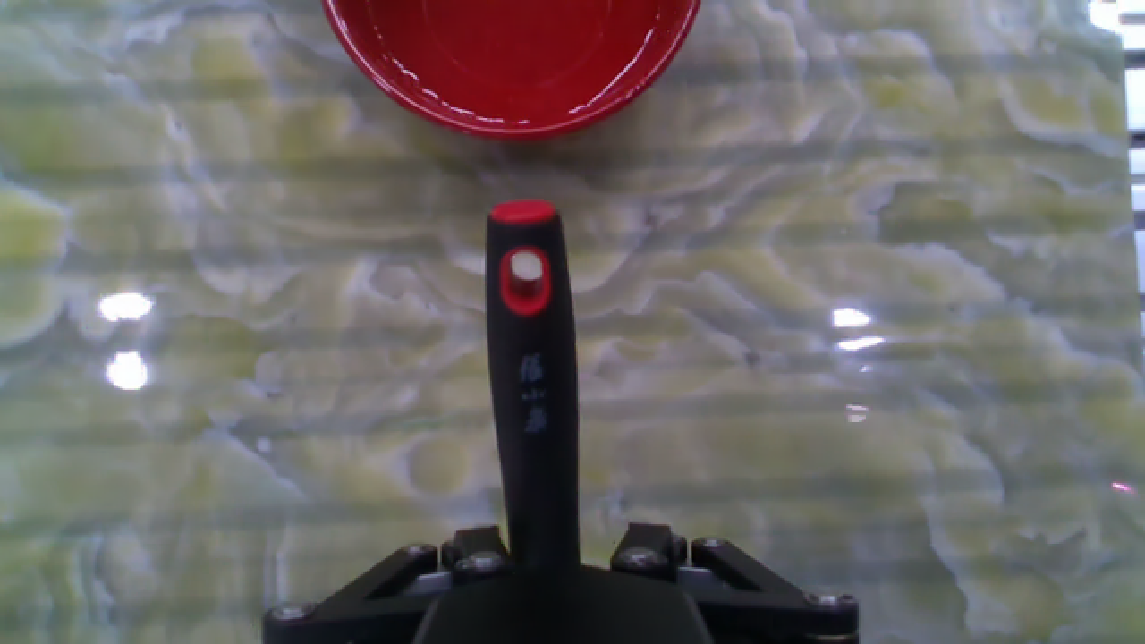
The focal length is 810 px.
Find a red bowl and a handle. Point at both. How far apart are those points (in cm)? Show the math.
Red bowl: at (507, 68), depth ≈ 37.8 cm
Handle: at (530, 330), depth ≈ 22.1 cm
Offset in the image plane ≈ 12.1 cm
Depth offset = 37.8 - 22.1 = 15.7 cm
Straight-line distance = √(offset in the image plane² + depth offset²) = √(12.1² + 15.7²) = 19.8 cm
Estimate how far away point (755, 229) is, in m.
0.39
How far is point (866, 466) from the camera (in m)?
0.38
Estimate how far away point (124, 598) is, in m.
0.37
